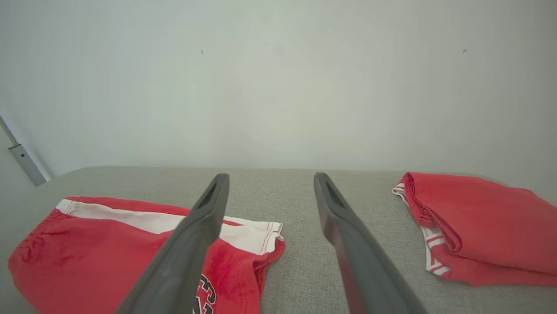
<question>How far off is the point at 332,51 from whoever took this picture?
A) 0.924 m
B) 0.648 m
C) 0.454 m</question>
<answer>C</answer>
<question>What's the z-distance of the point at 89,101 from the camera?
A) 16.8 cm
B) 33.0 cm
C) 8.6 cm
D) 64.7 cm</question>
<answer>D</answer>
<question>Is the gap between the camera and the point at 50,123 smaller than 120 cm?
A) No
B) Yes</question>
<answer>B</answer>
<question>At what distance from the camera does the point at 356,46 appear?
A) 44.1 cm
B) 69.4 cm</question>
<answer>A</answer>
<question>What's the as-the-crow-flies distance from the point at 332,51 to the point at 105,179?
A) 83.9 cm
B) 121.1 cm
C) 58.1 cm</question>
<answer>C</answer>
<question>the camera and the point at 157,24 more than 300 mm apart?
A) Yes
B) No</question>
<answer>A</answer>
